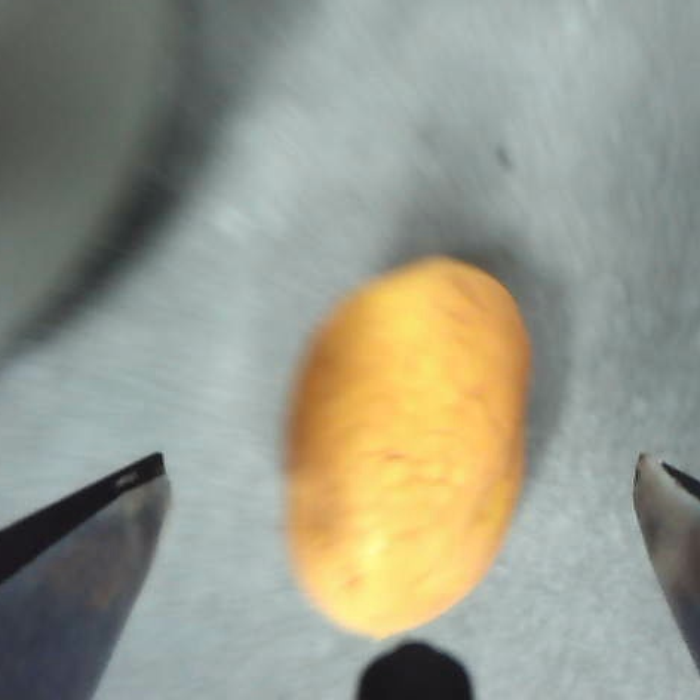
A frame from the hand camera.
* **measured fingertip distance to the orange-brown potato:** 1.5 centimetres
